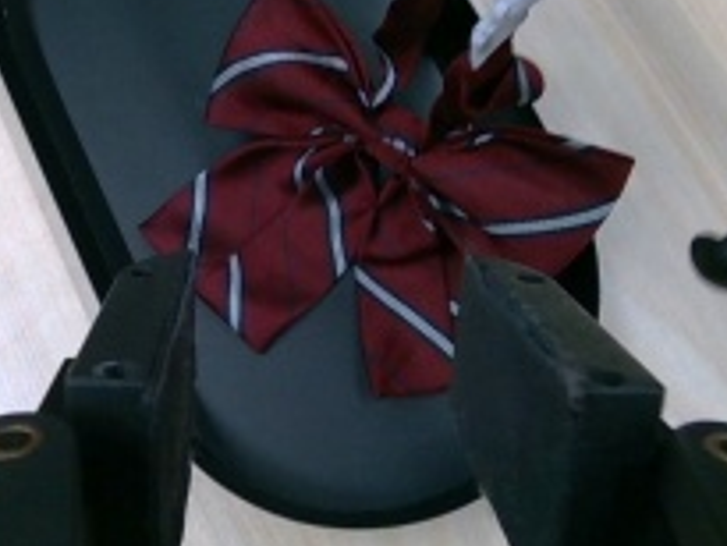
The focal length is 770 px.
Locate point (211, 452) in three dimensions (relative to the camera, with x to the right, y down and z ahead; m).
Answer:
(-0.053, 0.062, 0.264)

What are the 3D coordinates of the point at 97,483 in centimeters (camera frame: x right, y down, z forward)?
(-2.5, 2.0, 7.1)

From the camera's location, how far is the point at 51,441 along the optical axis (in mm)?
66

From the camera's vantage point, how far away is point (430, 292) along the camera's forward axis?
26.9 centimetres

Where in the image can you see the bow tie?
(352, 203)

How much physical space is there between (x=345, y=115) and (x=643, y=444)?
0.597 feet

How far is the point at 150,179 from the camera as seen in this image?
0.28m

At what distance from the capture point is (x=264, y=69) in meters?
0.24

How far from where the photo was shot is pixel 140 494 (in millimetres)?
72

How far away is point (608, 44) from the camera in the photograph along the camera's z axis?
300mm

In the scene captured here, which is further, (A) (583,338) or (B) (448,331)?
(B) (448,331)

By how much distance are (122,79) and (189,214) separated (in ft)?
0.20

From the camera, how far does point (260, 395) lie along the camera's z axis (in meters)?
0.27

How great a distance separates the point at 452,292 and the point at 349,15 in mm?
112

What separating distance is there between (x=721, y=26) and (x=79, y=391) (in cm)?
30.0

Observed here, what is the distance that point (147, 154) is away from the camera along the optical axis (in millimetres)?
279

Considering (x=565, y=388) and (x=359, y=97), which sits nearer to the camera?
(x=565, y=388)

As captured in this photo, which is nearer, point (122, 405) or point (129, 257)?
point (122, 405)
